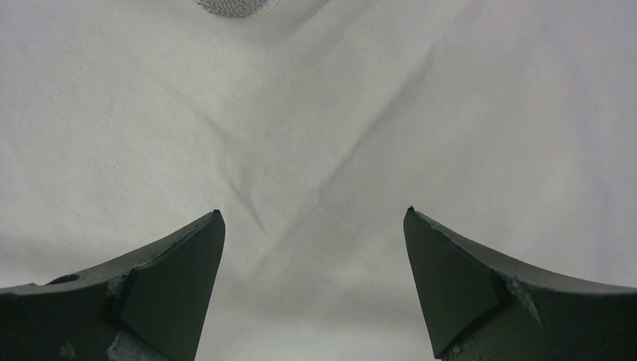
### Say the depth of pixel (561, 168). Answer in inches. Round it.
11 inches

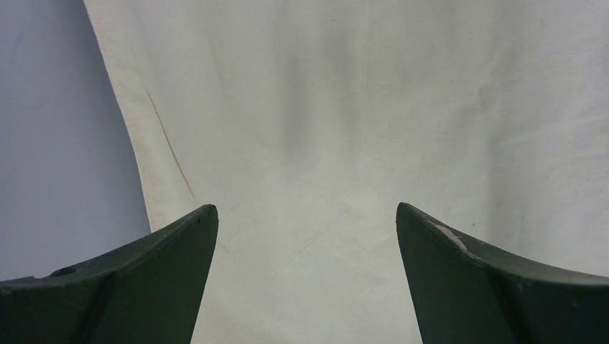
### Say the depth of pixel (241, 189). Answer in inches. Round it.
11 inches

